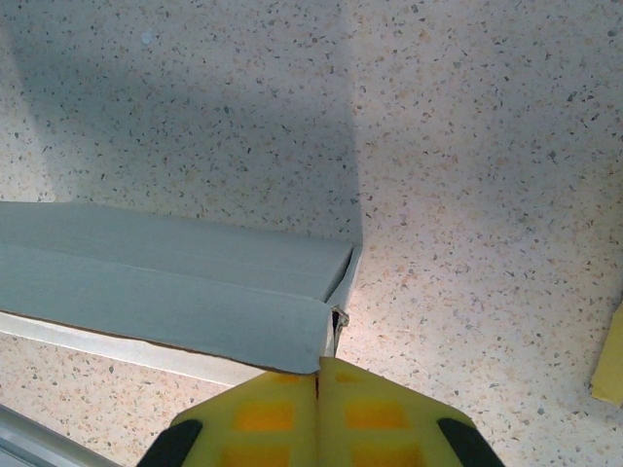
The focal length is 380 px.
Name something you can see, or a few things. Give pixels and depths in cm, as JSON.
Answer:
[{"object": "paper box", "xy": [166, 282], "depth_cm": 10.1}]

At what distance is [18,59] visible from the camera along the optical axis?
0.259 m

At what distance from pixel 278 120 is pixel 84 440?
0.260 m

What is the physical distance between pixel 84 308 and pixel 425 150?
18.5cm

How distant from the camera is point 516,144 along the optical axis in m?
0.209

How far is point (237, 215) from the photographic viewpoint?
238 mm

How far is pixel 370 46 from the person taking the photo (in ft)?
0.719

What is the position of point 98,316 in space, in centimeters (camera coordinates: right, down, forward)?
(-5.3, 2.0, 9.4)

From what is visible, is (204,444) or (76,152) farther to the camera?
(76,152)

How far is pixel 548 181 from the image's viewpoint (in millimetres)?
207

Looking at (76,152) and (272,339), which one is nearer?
(272,339)

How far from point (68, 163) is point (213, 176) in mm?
106

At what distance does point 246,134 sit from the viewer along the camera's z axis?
235 millimetres

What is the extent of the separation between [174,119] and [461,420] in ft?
0.778

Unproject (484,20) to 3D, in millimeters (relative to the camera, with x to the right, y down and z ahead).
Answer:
(94, -119, 208)

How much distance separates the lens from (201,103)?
0.239 m

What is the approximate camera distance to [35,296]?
10.0cm

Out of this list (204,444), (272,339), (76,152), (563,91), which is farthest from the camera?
(76,152)
